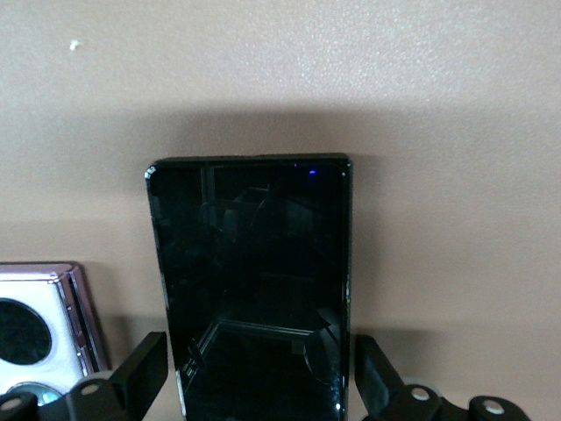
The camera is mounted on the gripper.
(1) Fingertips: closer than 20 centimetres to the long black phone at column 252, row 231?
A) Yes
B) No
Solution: A
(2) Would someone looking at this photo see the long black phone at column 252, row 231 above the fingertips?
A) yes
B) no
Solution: A
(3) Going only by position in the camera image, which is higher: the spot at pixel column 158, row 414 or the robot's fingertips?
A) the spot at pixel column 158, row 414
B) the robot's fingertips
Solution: B
